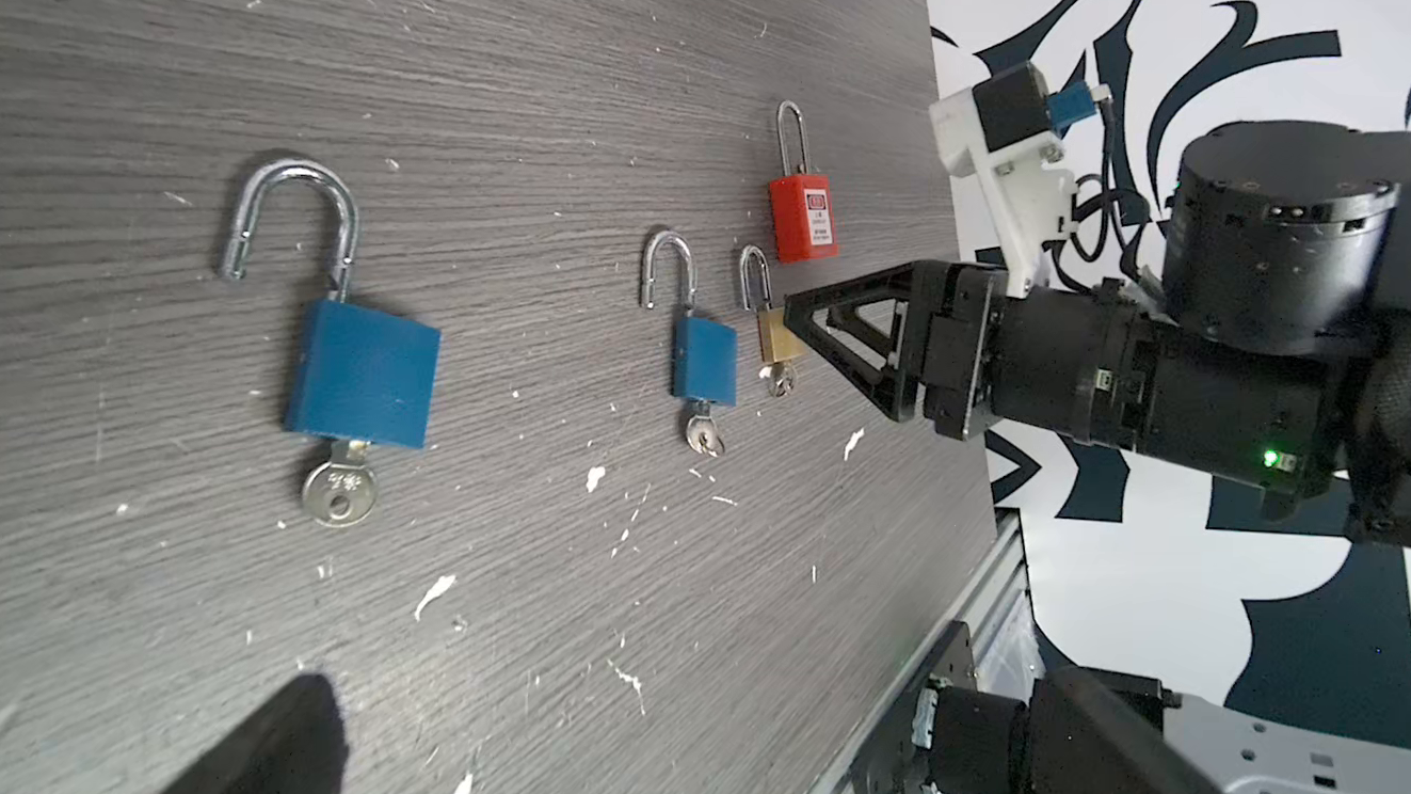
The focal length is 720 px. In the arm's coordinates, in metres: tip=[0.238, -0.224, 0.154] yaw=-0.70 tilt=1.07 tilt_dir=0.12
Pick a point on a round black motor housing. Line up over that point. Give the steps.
Round black motor housing: pixel (1292, 228)
Spot straight below the gripper: (673, 724)
Gap right in the picture ≈ 0.192 m
Gap up in the picture ≈ 0.098 m
Picture right, in the arm's axes = (cos(yaw), sin(yaw)) = (cos(-0.70), sin(-0.70)) = (0.765, -0.644)
Picture up, in the arm's axes = (-sin(yaw), cos(yaw)) = (0.644, 0.765)
Move = gap right * picture right + gap up * picture up = 0.192 * (0.765, -0.644) + 0.098 * (0.644, 0.765) = (0.210, -0.049) m
New position = tip + move = (0.238, -0.224) + (0.210, -0.049) = (0.448, -0.273) m
Distance to move = sqrt(0.210^2 + (-0.049)^2) = 0.216 m
Lined up already (within 0.02 m)? 0.216 >= 0.02, so no
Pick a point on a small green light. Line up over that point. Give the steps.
Small green light: pixel (1270, 458)
Spot straight below the gripper: (673, 724)
Gap right in the picture ≈ 0.252 m
Gap up in the picture ≈ 0.037 m
Picture right, in the arm's axes = (cos(yaw), sin(yaw)) = (cos(-0.70), sin(-0.70)) = (0.765, -0.644)
Picture up, in the arm's axes = (-sin(yaw), cos(yaw)) = (0.644, 0.765)
Move = gap right * picture right + gap up * picture up = 0.252 * (0.765, -0.644) + 0.037 * (0.644, 0.765) = (0.217, -0.134) m
New position = tip + move = (0.238, -0.224) + (0.217, -0.134) = (0.455, -0.358) m
Distance to move = sqrt(0.217^2 + (-0.134)^2) = 0.255 m
Lined up already (within 0.02 m)? 0.255 >= 0.02, so no
